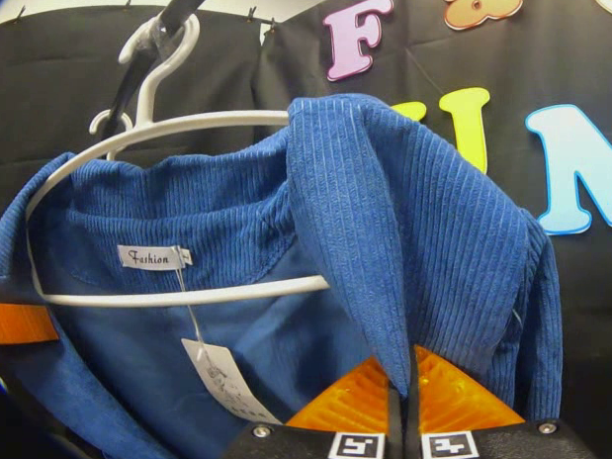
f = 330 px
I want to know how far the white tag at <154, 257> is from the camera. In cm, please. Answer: 17.7 cm
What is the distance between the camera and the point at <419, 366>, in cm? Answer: 11.1 cm
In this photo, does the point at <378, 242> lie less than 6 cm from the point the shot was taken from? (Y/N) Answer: N
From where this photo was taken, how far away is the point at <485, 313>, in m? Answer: 0.107 m
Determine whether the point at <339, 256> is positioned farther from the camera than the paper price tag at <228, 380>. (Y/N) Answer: N
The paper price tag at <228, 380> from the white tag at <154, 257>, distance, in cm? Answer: 9.5 cm
